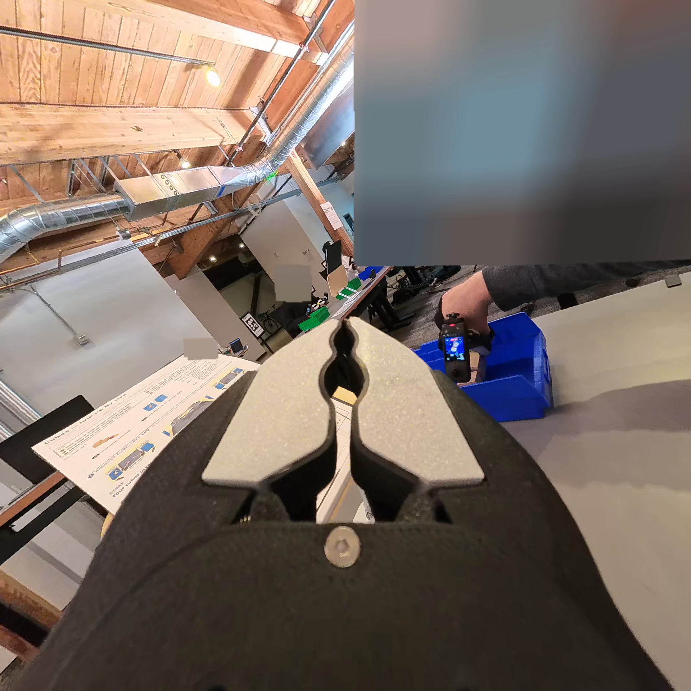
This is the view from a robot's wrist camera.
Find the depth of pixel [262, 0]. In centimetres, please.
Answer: Approx. 275.8 centimetres
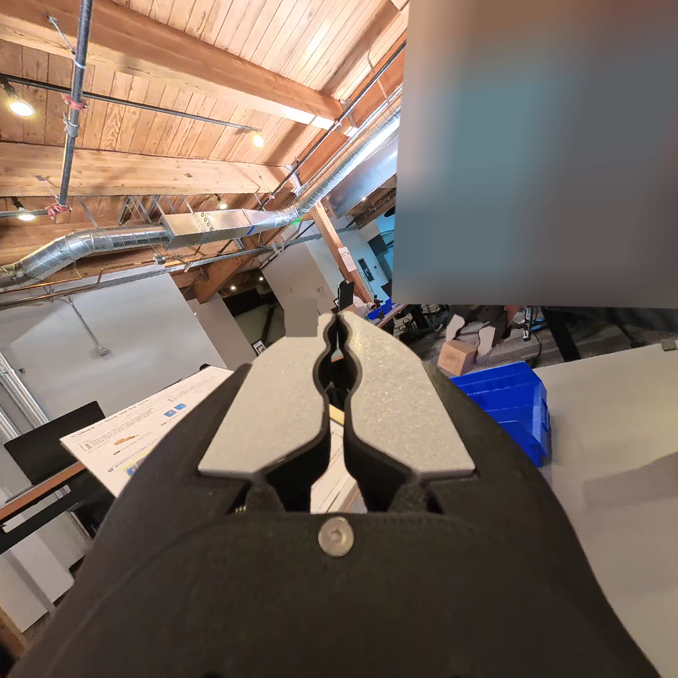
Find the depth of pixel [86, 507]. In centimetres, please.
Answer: Approx. 205.9 centimetres
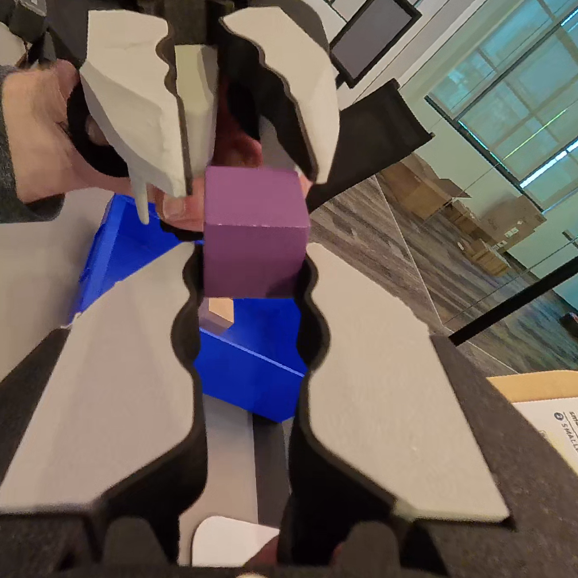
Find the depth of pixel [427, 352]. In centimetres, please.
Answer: Approx. 9.1 centimetres
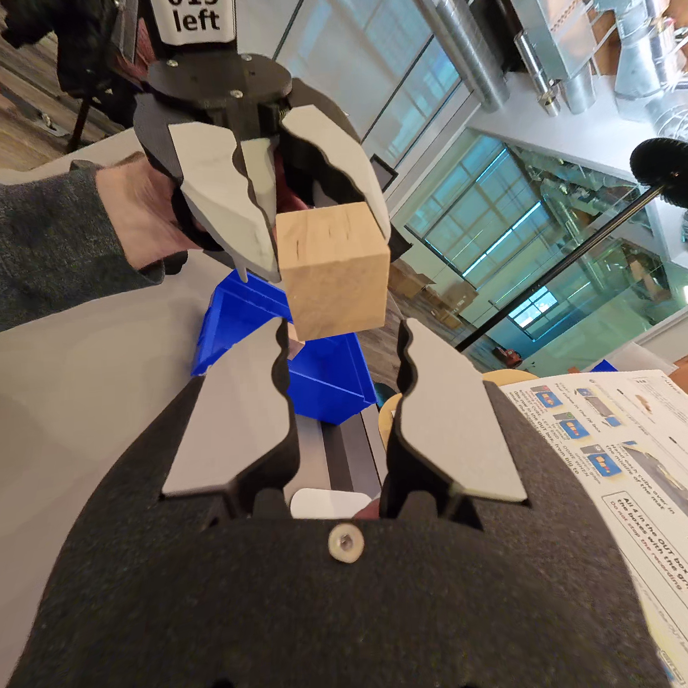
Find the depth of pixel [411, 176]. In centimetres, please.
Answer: Approx. 480.2 centimetres
